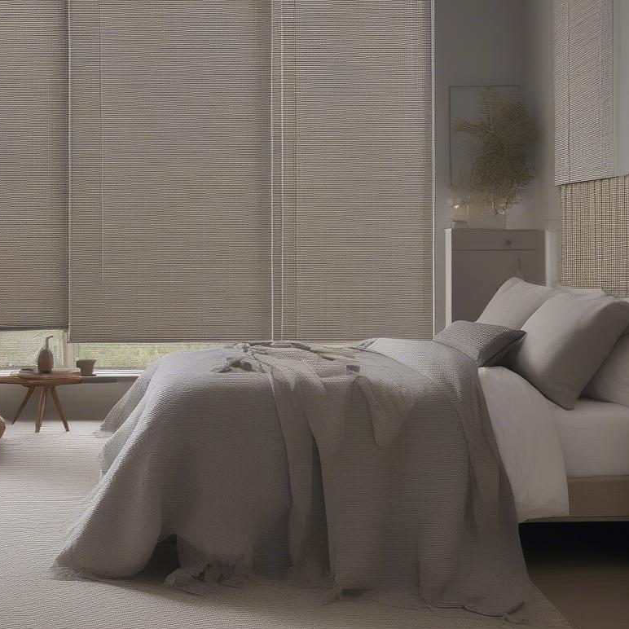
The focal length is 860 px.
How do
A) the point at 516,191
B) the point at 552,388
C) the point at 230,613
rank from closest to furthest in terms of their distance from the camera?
the point at 230,613 < the point at 552,388 < the point at 516,191

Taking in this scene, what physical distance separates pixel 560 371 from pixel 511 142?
2.42m

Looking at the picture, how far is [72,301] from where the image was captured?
18.4ft

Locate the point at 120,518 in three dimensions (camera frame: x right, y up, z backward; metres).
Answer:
(-0.63, -0.66, -2.80)

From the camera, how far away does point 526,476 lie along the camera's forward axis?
9.46 ft

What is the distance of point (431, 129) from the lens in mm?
5764

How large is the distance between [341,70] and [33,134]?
2109mm

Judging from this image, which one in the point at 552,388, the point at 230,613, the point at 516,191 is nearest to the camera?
the point at 230,613

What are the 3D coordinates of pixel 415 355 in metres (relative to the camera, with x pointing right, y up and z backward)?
(0.40, -0.16, -3.45)

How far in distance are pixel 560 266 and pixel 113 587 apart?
3022 mm

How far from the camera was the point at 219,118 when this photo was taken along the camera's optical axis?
223 inches

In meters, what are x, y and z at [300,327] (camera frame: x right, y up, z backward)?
(-0.10, -0.08, -5.74)

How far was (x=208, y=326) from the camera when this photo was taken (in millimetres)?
5706

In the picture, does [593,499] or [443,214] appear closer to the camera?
[593,499]

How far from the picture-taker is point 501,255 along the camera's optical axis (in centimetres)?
505

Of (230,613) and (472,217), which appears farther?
(472,217)

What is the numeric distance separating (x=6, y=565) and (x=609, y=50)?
11.5 ft

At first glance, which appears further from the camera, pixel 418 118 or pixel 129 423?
pixel 418 118

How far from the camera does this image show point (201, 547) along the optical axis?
9.21ft

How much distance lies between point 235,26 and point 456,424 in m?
3.73

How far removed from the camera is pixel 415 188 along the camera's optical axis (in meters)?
5.75

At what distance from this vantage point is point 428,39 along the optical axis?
5.77 meters

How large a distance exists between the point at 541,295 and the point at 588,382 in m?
0.70
